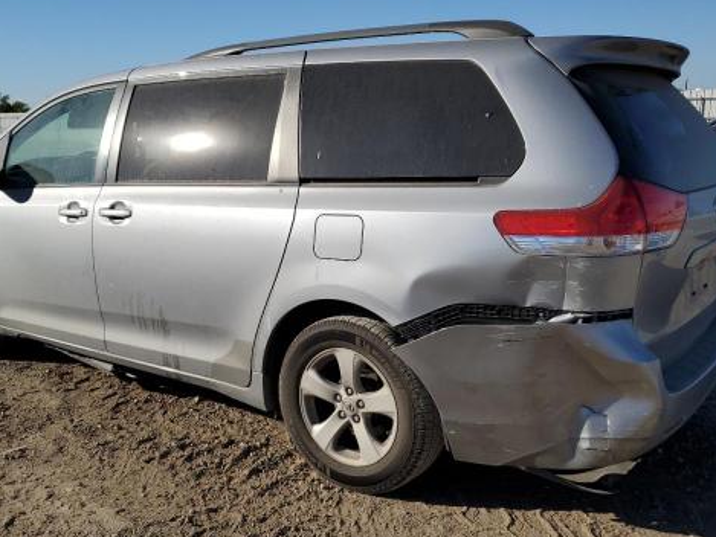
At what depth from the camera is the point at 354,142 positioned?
10.5 ft

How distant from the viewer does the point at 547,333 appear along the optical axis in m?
2.72

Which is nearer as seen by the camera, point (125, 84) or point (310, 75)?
point (310, 75)

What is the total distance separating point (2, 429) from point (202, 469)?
1178 mm

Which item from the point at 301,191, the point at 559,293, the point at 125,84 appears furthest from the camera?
the point at 125,84

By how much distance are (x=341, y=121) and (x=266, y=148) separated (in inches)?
15.1

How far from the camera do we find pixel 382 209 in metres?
3.01

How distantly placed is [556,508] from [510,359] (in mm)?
811

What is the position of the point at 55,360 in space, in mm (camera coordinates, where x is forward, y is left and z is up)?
(4970, 1950, -596)

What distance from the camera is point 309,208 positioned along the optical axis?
3.21 meters

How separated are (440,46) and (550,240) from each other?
968 millimetres

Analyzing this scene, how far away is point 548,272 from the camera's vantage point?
270 centimetres

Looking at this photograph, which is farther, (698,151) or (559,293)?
(698,151)

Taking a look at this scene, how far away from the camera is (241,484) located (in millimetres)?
3347

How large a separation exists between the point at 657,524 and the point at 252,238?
6.46 ft

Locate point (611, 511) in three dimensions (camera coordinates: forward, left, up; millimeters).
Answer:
(3180, -1004, -967)

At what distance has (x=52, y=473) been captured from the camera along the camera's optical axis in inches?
134

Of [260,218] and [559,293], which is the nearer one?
[559,293]

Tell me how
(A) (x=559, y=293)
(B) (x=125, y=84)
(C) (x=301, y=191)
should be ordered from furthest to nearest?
(B) (x=125, y=84)
(C) (x=301, y=191)
(A) (x=559, y=293)

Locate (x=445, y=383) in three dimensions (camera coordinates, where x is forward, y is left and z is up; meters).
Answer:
(2.91, -0.32, -0.42)

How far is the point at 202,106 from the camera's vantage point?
12.2ft

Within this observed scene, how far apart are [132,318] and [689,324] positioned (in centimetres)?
253

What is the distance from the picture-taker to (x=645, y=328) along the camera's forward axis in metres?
2.82
